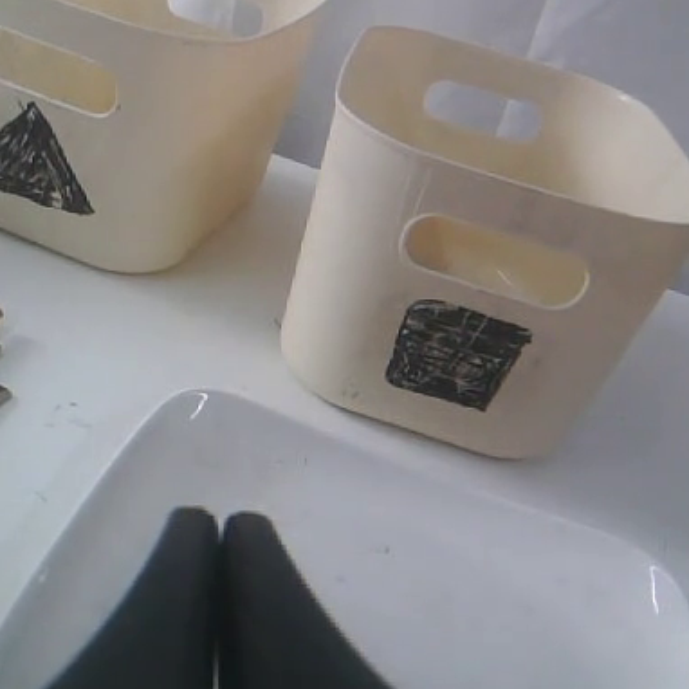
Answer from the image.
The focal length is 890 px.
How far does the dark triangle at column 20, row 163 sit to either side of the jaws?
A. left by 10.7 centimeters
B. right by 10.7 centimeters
A.
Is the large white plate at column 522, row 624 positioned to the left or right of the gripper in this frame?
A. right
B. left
A.
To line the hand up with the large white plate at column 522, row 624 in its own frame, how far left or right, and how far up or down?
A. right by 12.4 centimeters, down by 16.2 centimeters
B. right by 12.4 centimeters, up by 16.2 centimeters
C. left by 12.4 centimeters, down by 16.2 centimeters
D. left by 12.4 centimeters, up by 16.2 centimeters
A.
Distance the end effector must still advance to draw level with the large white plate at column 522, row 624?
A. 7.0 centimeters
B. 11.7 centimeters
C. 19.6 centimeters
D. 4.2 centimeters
C.
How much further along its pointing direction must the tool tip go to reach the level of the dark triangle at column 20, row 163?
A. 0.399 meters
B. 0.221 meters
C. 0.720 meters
A.
